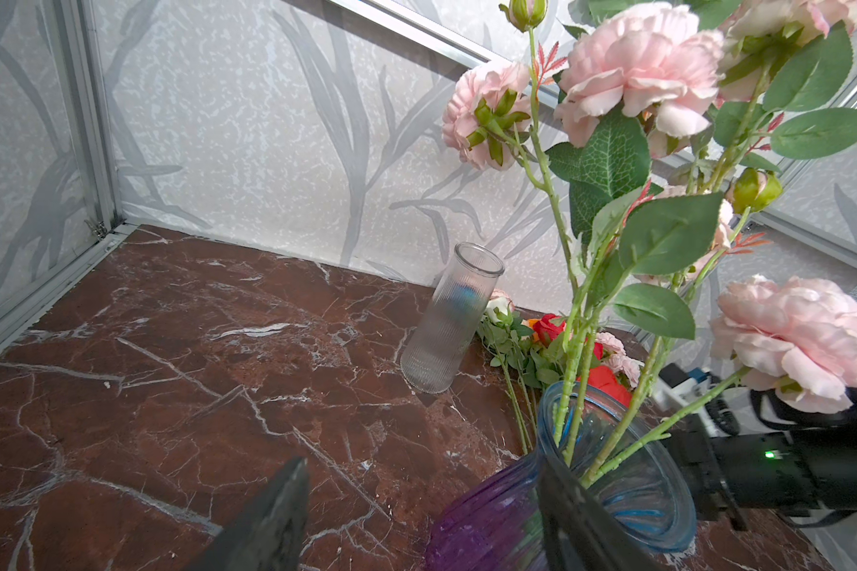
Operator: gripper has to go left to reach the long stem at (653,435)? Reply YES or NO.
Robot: NO
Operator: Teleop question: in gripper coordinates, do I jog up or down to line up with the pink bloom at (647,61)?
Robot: up
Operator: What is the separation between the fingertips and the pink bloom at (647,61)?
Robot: 20.6 centimetres
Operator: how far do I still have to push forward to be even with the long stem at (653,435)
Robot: 9.7 centimetres
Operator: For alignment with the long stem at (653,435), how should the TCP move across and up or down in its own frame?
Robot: right: 16.4 centimetres / down: 10.0 centimetres
